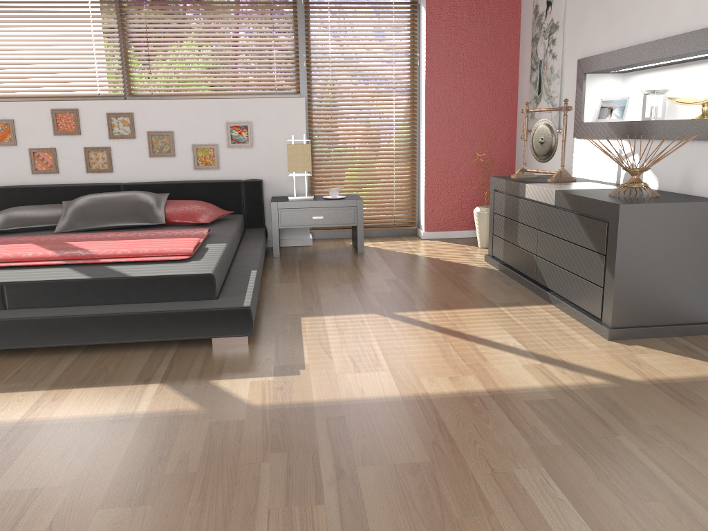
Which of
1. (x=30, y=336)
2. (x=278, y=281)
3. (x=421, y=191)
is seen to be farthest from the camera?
(x=421, y=191)

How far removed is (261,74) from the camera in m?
5.10

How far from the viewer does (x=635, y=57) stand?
3.41m

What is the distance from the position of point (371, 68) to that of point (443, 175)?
1.09 metres

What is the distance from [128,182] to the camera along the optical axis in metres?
4.77

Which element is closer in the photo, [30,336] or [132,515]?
[132,515]

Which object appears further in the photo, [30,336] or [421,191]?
[421,191]

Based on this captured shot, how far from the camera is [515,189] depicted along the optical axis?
150 inches

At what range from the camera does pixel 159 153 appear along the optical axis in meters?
4.86

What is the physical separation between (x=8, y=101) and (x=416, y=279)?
3.61 metres

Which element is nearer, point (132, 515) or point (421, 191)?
point (132, 515)

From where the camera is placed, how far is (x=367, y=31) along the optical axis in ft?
16.7

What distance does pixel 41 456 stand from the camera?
6.03ft

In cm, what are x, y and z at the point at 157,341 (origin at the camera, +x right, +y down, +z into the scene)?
(-91, 35, 283)

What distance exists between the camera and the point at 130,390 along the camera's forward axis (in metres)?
2.30

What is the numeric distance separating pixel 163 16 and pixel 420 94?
219cm

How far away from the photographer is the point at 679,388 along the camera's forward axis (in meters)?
2.22

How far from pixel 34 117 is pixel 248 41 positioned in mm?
1780

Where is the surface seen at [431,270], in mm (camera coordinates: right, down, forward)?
(522, 35, 4151)

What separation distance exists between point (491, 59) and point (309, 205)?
1.99 meters

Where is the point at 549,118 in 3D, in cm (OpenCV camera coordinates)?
(145, -109, 455)

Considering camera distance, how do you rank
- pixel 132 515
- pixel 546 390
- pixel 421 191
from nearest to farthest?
1. pixel 132 515
2. pixel 546 390
3. pixel 421 191

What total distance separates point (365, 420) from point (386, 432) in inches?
4.3
